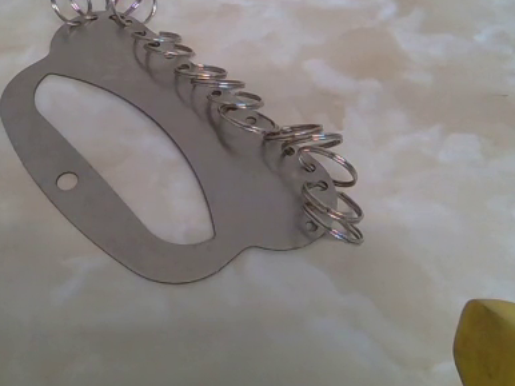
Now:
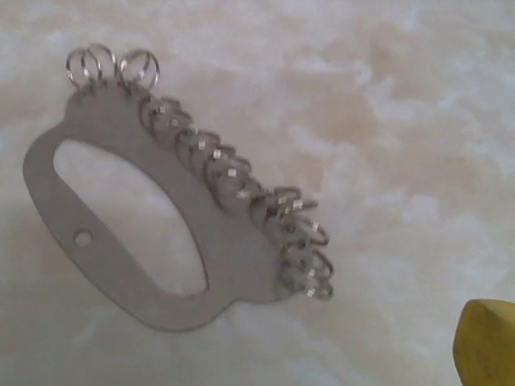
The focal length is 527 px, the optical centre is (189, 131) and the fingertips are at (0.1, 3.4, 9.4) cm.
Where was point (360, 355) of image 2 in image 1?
[398, 311]
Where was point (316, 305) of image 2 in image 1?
[343, 253]
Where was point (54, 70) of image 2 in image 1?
[37, 4]
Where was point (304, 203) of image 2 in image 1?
[327, 138]
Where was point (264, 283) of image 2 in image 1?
[280, 230]
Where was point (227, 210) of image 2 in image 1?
[235, 151]
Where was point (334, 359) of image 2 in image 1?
[366, 316]
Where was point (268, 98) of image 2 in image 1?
[280, 32]
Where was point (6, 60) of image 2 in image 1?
out of view
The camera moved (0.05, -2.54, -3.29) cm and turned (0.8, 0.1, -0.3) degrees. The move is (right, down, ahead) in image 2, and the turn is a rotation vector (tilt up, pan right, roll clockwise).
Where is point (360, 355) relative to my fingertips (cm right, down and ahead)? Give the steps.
In image 1: (398, 311)
Lens distortion: small
Without the rotation = (398, 311) rotated by (-0.8, -0.1, 0.3) degrees = (397, 320)
Parallax in x = 397 - 360 = 37 px
Pixels from centre = 397 - 189 = 208 px
Depth = (focal length * move right - pixels from centre * move ahead) / parallax = (527 * 0.05 - 208 * (-3.29)) / 37 = (26.35 - (-684.32)) / 37 = 710.67 / 37 = 19.2 cm
Right of the camera: about 6.3 cm
Down from the camera: about 8.3 cm
From the fingertips = (right, down, depth) - fingertips = (6.3, 8.3, 19.2) - (0.1, 3.4, 9.4) = (6.2, 4.9, 9.8) cm
Between the fingers? no
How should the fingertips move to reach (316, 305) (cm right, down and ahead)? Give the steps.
In image 1: (343, 253)
Lens distortion: small
Without the rotation = (343, 253) rotated by (-0.8, -0.1, 0.3) degrees = (342, 262)
Parallax in y = 262 - 305 = -43 px
Pixels from centre = 262 - 131 = 131 px
Depth = (focal length * move down - pixels from centre * move ahead) / parallax = (527 * (-2.54) - 131 * (-3.29)) / (-43) = (-1338.58 - (-430.99)) / (-43) = -907.59 / (-43) = 21.1 cm
Right of the camera = (x - centre x) * depth / focal length = (316 - 189) * 21.1 / 527 = 5.1 cm
Down from the camera = (y - centre y) * depth / focal length = (305 - 131) * 21.1 / 527 = 7.0 cm
From the fingertips = (right, down, depth) - fingertips = (5.1, 7.0, 21.1) - (0.1, 3.4, 9.4) = (5.0, 3.6, 11.7) cm
Between the fingers? no
